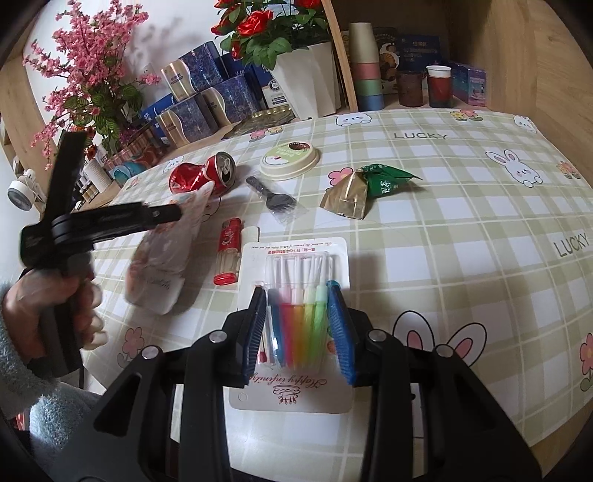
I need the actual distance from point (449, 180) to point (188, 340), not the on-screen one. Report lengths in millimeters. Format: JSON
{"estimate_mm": 324}
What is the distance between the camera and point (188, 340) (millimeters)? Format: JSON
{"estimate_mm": 174}
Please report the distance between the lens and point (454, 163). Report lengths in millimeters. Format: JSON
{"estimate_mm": 237}
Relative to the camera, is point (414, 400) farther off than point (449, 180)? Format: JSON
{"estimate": false}
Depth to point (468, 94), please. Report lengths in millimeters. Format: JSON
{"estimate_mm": 400}
